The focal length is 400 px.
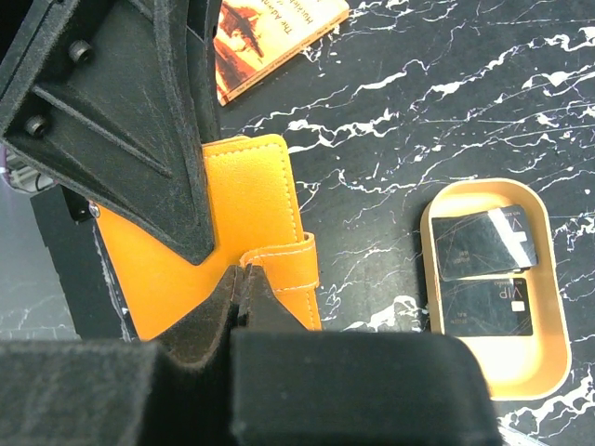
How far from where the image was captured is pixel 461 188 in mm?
381

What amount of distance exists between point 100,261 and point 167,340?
1.299ft

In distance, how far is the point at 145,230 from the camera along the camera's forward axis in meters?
0.14

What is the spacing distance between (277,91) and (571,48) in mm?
309

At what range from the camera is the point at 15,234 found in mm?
438

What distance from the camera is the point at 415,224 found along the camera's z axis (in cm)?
41.6

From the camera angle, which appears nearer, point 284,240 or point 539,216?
point 284,240

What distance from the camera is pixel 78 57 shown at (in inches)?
4.49

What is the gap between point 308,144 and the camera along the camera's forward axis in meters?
0.44

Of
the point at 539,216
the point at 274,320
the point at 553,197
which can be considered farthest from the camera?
the point at 553,197

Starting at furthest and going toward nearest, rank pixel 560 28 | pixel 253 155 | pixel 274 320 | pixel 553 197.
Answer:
pixel 560 28, pixel 553 197, pixel 253 155, pixel 274 320

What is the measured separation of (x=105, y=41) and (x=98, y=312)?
0.37 m

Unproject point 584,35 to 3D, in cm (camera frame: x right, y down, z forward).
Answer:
(29.8, -19.5, 44.4)

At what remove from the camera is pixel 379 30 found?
1.501 feet

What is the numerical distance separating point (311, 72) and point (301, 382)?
1.505 feet

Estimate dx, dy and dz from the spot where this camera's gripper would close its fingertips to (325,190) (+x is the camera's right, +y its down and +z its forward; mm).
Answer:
(49, -54, 280)

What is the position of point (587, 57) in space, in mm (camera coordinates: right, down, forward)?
(297, -171, 439)

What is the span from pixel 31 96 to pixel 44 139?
1.9cm

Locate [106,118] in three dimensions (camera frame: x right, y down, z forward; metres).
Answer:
(-0.063, -0.035, 0.128)

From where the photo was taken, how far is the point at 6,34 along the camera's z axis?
0.11 metres

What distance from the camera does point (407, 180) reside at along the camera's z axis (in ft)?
1.39

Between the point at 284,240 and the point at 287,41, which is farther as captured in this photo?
the point at 287,41

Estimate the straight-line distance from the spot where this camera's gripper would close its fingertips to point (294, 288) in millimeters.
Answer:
21

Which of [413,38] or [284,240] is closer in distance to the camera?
[284,240]

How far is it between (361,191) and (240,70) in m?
0.19

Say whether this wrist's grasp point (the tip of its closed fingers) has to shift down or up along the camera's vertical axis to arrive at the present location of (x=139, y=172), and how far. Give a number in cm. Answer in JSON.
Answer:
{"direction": "up", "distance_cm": 3.7}

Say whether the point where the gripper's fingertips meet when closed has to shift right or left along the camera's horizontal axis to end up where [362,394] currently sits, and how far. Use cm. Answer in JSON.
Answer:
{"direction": "right", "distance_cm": 2.5}
